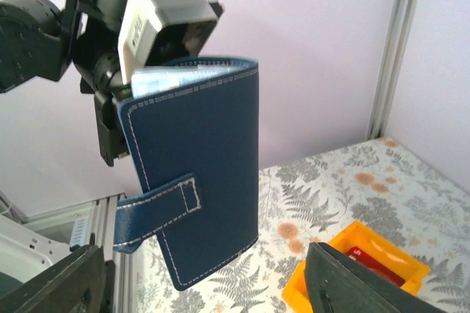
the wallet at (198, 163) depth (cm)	13.5
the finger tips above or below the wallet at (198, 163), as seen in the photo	below
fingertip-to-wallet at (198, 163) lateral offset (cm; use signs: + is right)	-0.5
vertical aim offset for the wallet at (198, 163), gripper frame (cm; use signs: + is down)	-1.2
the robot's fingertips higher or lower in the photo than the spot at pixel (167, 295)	higher
